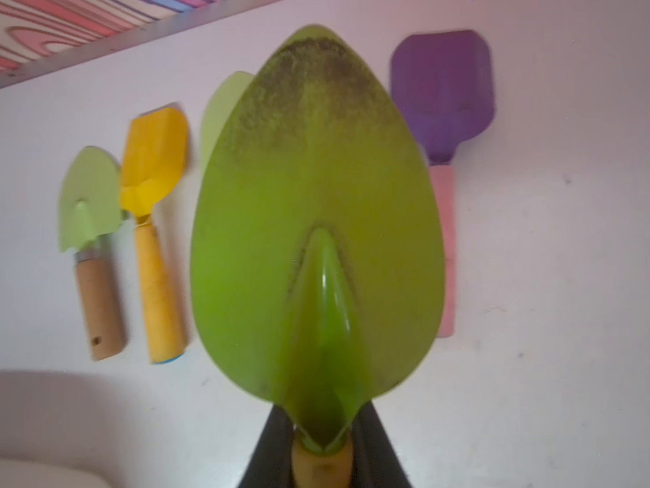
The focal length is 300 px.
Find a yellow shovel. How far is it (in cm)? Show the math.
Location: (154, 154)
Edges: (151, 361), (154, 112)
Apparent span = √((154 - 151)² + (361 - 112)²) = 249 px
Physical span ≈ 19.7 cm
Distance = focal length × physical span / apparent span = 300 × 19.7 / 249 = 23.7 cm
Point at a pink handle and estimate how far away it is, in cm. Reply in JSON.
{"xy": [442, 174], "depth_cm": 18.7}
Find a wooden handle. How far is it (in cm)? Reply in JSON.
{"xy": [166, 339], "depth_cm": 23.0}
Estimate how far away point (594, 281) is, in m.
0.186
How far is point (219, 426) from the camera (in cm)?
23.7
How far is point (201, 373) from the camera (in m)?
0.245
